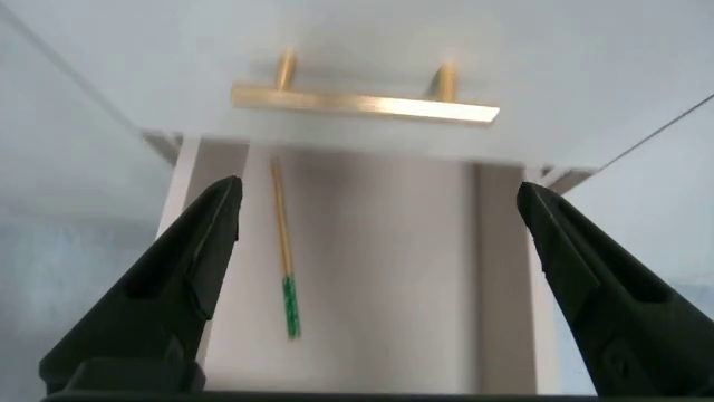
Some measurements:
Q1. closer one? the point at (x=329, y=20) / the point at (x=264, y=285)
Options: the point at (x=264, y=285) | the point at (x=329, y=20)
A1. the point at (x=329, y=20)

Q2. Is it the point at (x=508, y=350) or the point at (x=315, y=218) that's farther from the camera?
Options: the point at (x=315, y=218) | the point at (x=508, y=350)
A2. the point at (x=315, y=218)

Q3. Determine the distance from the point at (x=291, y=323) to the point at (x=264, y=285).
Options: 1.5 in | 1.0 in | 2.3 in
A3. 2.3 in

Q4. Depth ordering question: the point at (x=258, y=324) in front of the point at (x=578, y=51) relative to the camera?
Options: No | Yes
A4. No

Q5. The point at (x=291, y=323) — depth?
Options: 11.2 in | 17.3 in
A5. 17.3 in

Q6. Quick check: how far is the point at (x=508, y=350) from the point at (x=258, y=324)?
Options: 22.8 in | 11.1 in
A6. 11.1 in

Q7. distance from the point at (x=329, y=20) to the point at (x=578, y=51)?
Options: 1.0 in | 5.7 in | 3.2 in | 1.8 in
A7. 5.7 in

